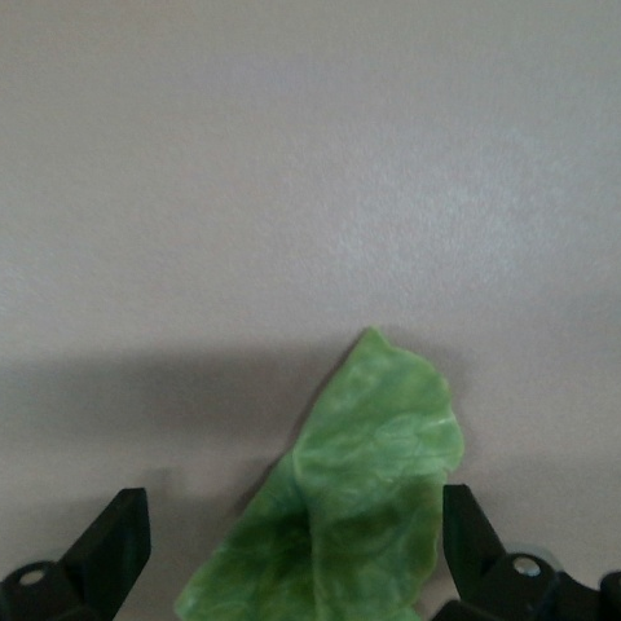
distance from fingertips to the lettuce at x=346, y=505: 2 cm
